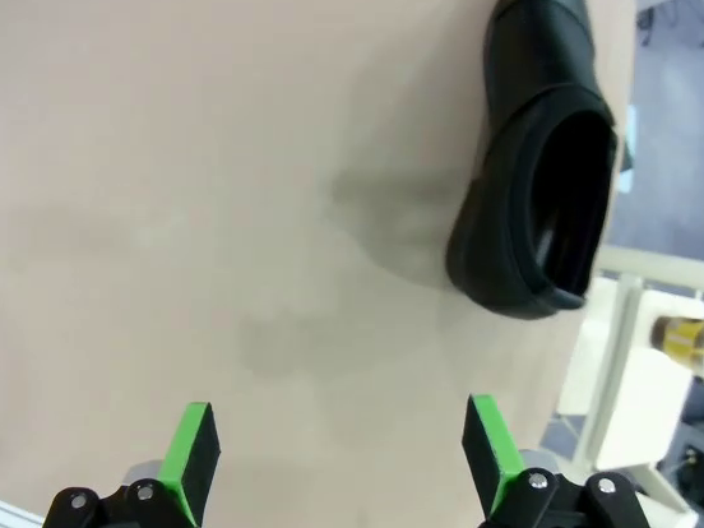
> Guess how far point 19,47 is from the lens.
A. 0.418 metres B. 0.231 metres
B. 0.231 metres
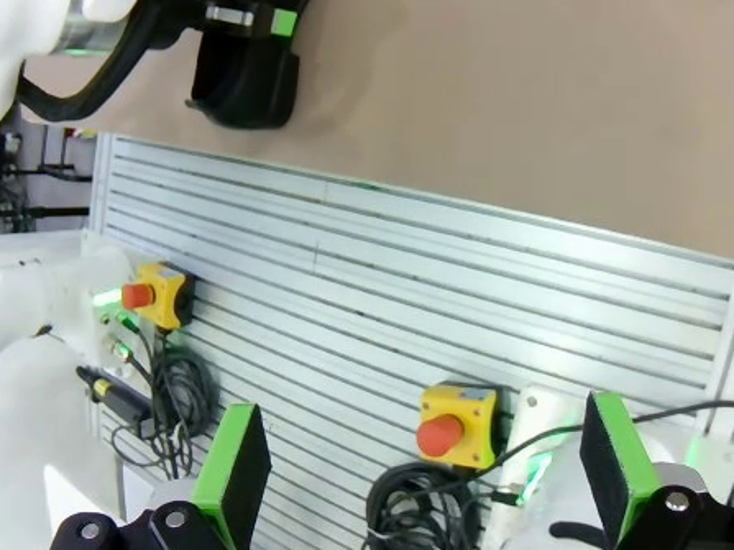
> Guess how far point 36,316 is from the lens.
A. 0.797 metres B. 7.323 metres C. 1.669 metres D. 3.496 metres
A. 0.797 metres
